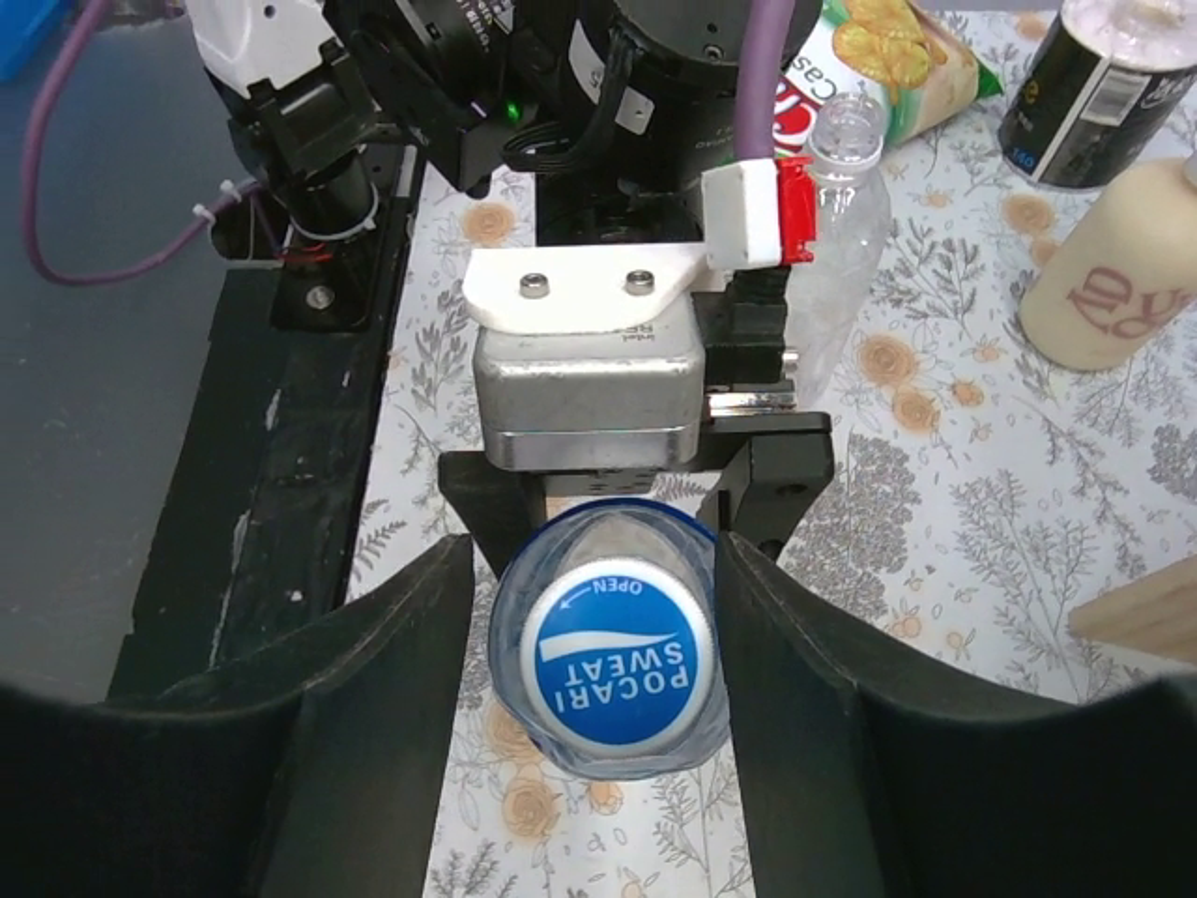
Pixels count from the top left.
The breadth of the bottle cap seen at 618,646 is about 2.8 centimetres.
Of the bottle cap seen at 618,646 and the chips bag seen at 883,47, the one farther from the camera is the chips bag.
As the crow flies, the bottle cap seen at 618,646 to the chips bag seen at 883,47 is 55.1 centimetres.
